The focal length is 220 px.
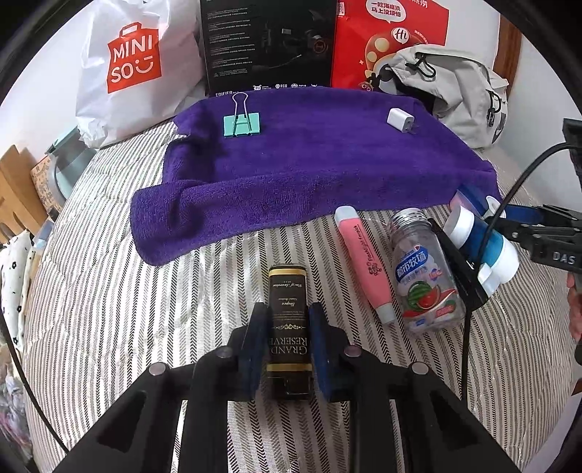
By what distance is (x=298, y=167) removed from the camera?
7.58 inches

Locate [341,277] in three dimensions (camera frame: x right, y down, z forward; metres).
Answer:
(0.034, 0.016, 0.139)

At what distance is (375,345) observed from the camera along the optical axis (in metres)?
0.115

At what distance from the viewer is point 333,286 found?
136 mm

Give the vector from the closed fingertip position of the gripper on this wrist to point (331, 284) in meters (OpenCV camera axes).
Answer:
(0.028, -0.014, 0.006)

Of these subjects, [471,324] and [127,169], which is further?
[127,169]

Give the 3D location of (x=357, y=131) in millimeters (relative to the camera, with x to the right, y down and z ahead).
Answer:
(86, -148, 237)

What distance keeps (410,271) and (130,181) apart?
0.927 feet

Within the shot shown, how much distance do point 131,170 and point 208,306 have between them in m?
0.213

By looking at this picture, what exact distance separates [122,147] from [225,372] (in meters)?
0.365

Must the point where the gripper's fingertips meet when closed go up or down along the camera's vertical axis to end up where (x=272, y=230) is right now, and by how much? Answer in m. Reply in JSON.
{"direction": "up", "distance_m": 0.050}

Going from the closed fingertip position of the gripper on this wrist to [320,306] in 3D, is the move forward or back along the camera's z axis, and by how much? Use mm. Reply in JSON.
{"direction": "back", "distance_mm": 19}

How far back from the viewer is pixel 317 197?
5.82 inches

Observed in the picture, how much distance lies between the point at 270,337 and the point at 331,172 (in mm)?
109

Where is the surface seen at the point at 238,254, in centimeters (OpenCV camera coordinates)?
(-3.4, 0.2, 14.9)

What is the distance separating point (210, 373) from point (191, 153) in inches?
6.77

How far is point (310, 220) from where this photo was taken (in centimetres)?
16.3

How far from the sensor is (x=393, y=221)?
138mm

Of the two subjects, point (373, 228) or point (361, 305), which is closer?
point (361, 305)

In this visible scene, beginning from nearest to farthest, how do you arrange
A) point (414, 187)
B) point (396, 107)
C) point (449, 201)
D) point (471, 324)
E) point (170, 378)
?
point (170, 378), point (471, 324), point (414, 187), point (449, 201), point (396, 107)

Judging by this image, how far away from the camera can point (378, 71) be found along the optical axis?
0.264 metres

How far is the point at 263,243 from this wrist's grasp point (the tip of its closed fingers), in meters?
0.050

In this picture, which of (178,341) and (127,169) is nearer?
(178,341)

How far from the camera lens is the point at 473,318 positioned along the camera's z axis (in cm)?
11.7

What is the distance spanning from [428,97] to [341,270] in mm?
377

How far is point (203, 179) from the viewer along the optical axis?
6.58 inches

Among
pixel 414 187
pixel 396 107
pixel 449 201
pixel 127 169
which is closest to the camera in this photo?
pixel 414 187
